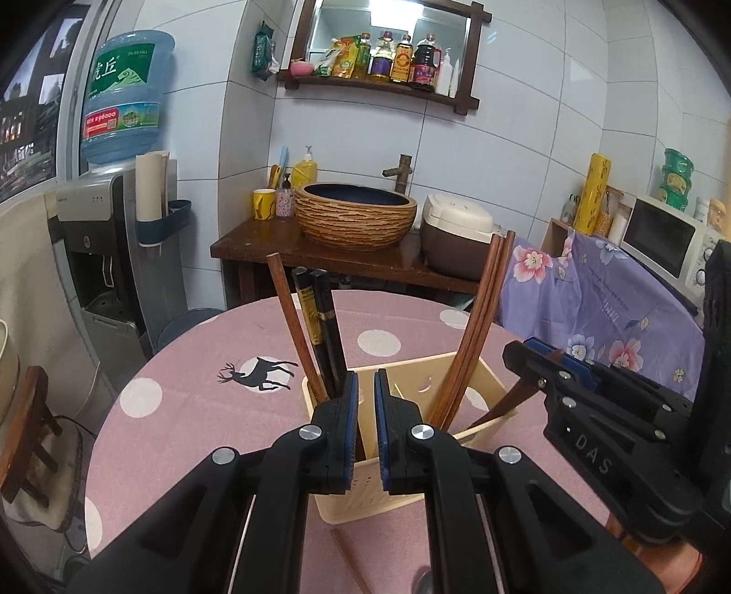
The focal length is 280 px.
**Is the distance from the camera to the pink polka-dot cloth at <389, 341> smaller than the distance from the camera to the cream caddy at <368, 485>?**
No

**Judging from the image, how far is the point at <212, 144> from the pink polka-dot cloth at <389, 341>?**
27.9 inches

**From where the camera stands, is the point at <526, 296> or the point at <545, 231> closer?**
The point at <526, 296>

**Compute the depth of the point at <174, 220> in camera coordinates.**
23.4 inches

